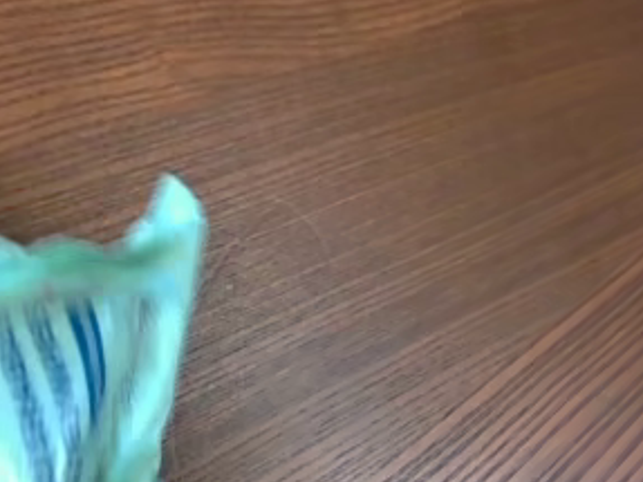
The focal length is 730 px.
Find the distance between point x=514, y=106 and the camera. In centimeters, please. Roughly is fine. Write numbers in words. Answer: twenty-nine centimetres
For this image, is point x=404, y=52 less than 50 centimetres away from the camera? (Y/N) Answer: Y
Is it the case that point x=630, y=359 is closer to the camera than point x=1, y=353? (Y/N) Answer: N
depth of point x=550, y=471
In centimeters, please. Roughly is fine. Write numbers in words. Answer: twenty-six centimetres
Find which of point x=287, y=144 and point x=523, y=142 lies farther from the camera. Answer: point x=523, y=142
